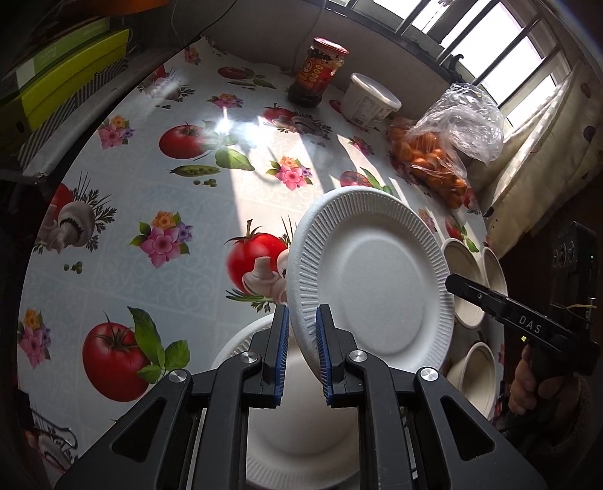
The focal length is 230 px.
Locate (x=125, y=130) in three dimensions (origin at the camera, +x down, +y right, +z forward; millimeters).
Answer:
(-158, -227, 205)

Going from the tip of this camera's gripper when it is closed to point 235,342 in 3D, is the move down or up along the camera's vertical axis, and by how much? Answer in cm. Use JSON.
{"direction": "down", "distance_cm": 3.2}

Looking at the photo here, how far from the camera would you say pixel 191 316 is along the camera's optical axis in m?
0.171

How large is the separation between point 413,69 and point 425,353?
0.658 meters

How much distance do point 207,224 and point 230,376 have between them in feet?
0.558

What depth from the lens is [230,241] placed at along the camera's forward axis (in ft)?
0.696

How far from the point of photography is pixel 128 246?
16.9 centimetres

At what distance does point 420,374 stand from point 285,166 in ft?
0.884

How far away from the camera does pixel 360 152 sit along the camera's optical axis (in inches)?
14.49

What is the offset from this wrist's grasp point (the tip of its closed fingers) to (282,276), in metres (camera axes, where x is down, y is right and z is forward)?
(-0.012, -0.017, 0.087)

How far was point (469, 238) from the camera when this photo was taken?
0.422 meters

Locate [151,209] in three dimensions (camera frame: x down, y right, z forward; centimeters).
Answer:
(-4.2, -14.6, 19.1)

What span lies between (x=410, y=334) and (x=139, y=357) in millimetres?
224

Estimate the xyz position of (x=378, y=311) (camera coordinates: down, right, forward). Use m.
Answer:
(0.044, 0.058, 0.162)

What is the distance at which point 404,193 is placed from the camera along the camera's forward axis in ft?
1.209

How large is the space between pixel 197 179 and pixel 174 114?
0.138m

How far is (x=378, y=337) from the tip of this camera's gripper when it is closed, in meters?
0.067

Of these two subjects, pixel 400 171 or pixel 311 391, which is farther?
pixel 400 171

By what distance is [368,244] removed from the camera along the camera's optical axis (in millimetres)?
183

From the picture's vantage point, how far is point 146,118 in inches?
8.96

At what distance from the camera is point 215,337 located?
0.172 metres

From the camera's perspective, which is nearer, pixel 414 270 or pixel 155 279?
pixel 155 279

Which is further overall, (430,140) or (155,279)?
(430,140)

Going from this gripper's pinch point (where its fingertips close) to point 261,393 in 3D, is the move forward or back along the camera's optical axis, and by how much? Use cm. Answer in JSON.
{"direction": "back", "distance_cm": 6.3}

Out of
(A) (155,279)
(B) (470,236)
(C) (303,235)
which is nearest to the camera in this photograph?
(C) (303,235)

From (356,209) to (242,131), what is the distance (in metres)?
0.207

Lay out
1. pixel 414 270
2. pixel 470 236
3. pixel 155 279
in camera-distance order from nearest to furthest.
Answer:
pixel 155 279, pixel 414 270, pixel 470 236
